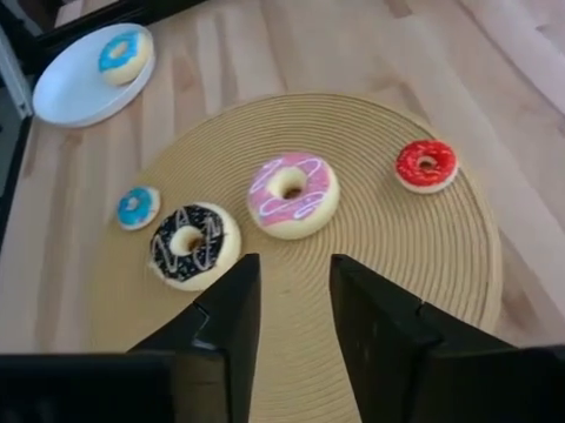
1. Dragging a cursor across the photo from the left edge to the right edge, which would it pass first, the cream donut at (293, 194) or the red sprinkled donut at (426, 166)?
the cream donut
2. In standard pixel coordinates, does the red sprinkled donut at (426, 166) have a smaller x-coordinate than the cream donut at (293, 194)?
no
